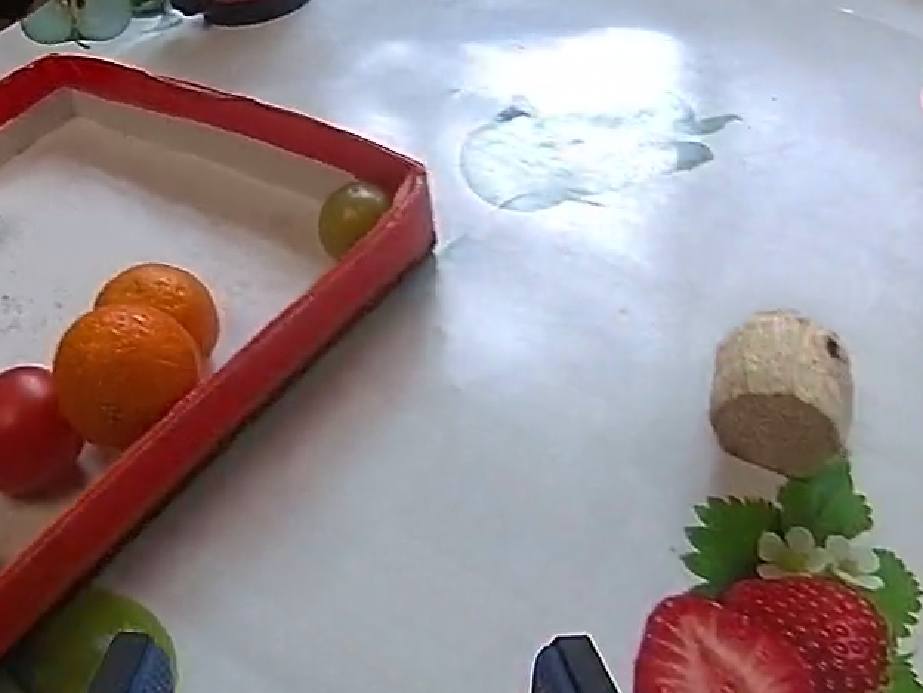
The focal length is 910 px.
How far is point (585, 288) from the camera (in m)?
0.250
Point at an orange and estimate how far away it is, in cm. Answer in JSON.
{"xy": [120, 367], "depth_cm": 20.3}
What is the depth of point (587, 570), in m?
0.195
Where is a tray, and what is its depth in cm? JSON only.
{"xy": [104, 166], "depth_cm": 33.2}
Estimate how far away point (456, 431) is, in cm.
22.6
